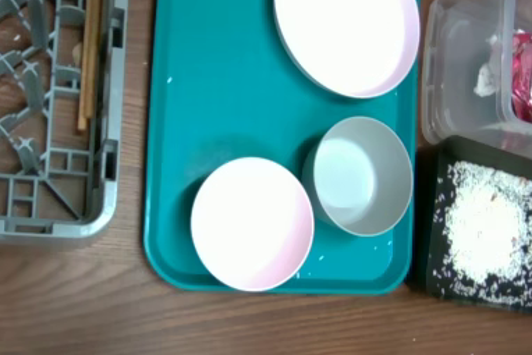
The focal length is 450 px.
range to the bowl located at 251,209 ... 434 mm
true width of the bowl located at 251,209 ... 115 mm
